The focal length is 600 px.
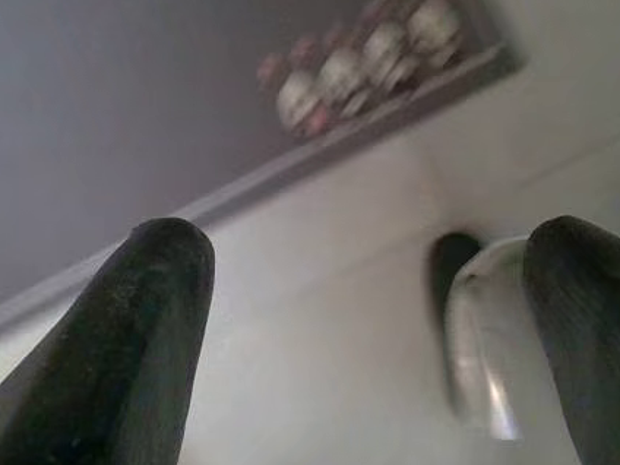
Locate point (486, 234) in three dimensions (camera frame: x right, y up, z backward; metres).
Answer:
(0.179, -0.002, -0.589)

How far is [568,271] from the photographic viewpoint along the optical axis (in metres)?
0.08

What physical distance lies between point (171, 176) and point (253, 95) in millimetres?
120

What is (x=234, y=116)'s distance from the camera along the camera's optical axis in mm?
590

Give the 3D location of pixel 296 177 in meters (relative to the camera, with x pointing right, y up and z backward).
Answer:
(-0.014, 0.057, -0.596)

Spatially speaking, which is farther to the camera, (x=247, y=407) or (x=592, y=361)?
(x=247, y=407)

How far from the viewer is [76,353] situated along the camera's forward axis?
0.06 metres

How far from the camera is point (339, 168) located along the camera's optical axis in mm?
589

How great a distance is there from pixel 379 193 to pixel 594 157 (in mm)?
214

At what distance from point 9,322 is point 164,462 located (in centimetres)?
66.6

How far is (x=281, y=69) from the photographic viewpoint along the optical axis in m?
0.57

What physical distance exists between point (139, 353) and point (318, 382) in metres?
0.58

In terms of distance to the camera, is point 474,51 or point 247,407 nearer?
point 474,51

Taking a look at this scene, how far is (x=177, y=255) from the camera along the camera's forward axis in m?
0.09

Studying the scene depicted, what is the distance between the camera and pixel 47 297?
0.65 metres

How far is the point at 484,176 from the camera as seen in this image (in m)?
0.57

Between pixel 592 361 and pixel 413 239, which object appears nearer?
pixel 592 361

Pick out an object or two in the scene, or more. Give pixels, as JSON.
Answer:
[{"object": "grey mat", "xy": [120, 54]}]
